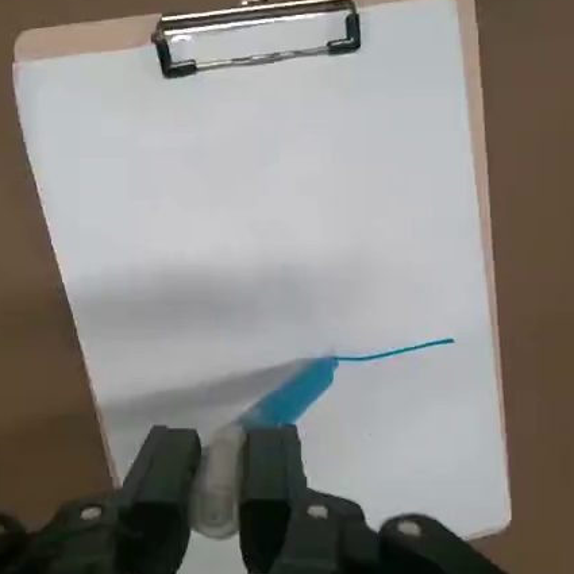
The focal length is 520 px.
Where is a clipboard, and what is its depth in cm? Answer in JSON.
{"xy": [478, 147], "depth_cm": 27.2}
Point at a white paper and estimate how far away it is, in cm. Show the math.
Location: (266, 228)
Opposite edges: (69, 300), (491, 255)
Apparent size = √((491 − 69)² + (300 − 255)²) = 424 px
Real size ≈ 22.1 cm
Distance = focal length × real size ÷ apparent size = 520 × 22.1 ÷ 424 = 27.1 cm
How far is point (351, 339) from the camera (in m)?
0.28
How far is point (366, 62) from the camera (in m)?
0.25
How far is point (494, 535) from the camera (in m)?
0.32
